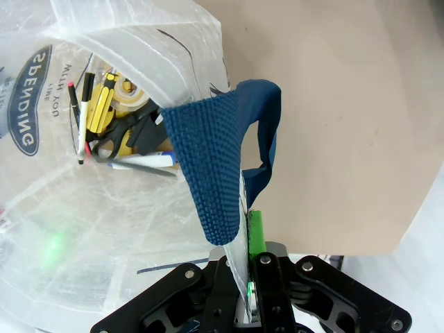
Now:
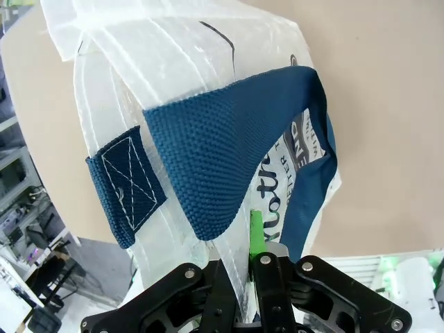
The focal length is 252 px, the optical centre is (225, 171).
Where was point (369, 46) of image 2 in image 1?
[267, 39]
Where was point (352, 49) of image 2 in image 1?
[249, 38]
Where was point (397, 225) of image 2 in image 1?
[269, 220]
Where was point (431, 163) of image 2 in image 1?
[312, 165]
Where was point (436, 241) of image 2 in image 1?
[314, 246]
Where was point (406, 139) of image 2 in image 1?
[287, 134]
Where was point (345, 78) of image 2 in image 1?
[234, 62]
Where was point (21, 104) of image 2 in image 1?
out of view
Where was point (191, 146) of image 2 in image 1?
moved
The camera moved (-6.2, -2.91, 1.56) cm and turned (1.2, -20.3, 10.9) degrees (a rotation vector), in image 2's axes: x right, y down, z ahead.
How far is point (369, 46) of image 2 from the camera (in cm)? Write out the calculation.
In image 1: (267, 39)
Lens distortion: too large to triangulate
Depth by eye: about 26.7 cm
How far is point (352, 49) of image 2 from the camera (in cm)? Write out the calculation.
In image 1: (249, 38)
Lens distortion: too large to triangulate
Depth by eye: about 27.6 cm
